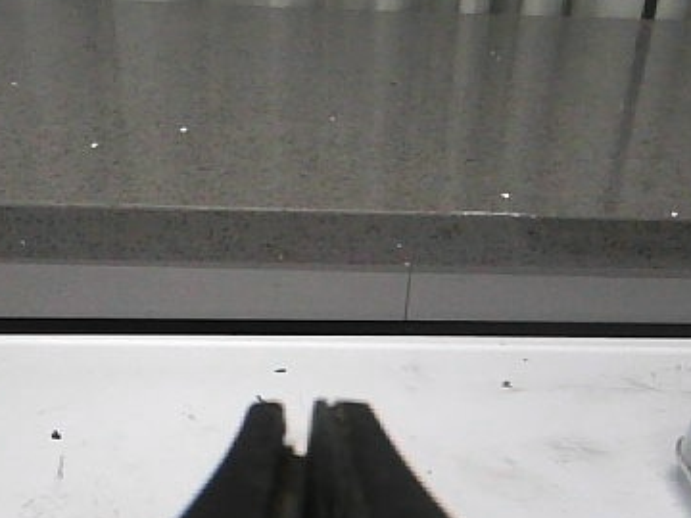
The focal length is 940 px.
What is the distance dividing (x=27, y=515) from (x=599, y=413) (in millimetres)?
339

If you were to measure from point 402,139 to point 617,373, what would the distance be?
0.247 m

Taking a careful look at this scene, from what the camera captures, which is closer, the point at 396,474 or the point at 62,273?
the point at 396,474

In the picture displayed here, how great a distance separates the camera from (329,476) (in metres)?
0.108

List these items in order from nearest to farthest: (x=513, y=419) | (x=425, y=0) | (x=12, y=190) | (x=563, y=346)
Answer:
(x=513, y=419)
(x=12, y=190)
(x=563, y=346)
(x=425, y=0)

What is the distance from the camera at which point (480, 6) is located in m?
1.174

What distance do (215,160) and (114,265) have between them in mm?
116

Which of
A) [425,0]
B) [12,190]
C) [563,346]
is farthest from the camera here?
[425,0]

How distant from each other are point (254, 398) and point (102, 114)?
1.012 feet

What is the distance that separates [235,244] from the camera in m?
0.621

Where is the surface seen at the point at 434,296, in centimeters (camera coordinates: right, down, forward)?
(6.1, 2.6, 65.0)

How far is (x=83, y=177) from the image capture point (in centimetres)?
64.3

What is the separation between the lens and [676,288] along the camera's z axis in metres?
0.660

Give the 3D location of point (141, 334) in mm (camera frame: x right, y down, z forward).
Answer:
(-141, 52, 645)

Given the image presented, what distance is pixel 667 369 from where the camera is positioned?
0.637 metres

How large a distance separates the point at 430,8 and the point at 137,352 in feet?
2.392

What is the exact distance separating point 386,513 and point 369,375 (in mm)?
523

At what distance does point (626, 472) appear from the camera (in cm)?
53.9

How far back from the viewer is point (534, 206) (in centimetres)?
63.7

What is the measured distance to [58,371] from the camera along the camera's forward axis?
597 mm

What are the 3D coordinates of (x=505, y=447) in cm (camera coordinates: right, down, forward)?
(9.3, 11.0, 55.2)

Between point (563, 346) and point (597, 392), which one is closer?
point (597, 392)
